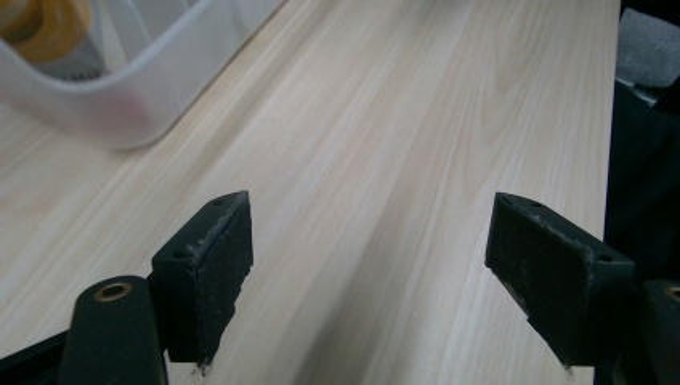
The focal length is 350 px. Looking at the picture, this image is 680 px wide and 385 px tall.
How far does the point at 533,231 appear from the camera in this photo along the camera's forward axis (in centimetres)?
7.3

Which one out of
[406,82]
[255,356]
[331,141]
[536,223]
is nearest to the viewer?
[536,223]

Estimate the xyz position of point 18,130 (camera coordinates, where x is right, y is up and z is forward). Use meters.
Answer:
(-0.155, 0.030, 0.166)

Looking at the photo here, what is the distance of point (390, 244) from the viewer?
16.1cm

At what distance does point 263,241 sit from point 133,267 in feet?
0.176

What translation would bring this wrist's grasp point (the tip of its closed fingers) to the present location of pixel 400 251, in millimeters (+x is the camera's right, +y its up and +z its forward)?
(18, -19, 46)

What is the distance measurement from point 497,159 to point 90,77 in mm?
196

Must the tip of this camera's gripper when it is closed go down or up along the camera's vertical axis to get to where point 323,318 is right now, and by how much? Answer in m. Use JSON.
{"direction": "down", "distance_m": 0.044}

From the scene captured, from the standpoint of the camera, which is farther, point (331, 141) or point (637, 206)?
point (637, 206)

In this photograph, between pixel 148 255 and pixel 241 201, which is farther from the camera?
pixel 148 255

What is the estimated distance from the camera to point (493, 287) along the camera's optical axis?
15.6cm

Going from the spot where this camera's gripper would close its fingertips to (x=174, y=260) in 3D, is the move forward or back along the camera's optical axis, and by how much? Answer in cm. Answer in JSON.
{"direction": "back", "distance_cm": 4.5}

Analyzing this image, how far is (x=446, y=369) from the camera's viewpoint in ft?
0.456

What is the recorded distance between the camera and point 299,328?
14.0 cm

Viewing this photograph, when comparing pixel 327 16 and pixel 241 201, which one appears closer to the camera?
pixel 241 201

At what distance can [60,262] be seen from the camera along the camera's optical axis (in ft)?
0.465

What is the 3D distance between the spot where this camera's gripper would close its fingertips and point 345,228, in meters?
0.050

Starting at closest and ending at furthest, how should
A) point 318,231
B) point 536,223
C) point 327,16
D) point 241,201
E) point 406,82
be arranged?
point 536,223 → point 241,201 → point 318,231 → point 406,82 → point 327,16

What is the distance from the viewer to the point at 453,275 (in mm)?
157

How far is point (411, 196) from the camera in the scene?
0.174m

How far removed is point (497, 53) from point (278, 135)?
15.8 centimetres

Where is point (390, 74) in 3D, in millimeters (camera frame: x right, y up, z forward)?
(30, 72, 211)

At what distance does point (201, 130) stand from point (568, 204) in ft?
0.638

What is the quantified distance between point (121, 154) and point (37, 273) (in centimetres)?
6.0

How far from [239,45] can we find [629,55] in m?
1.526

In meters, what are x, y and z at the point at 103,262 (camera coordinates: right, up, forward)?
(-0.098, -0.029, 0.144)

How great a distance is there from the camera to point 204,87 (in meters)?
0.191
